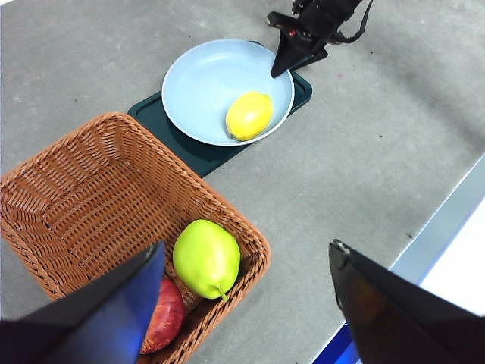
Q: Of the lemon and the plate, which is a longer way from the camera?
A: The plate.
Q: In the real world, how wide is the lemon in centimetres?
A: About 7.7 cm.
Q: At what distance from the camera does the wicker basket appear in centimetres?
A: About 46.1 cm.
Q: Distance, the plate at pixel (204, 83) to the wicker basket at pixel (83, 182) in centimetres?
A: About 24.2 cm.
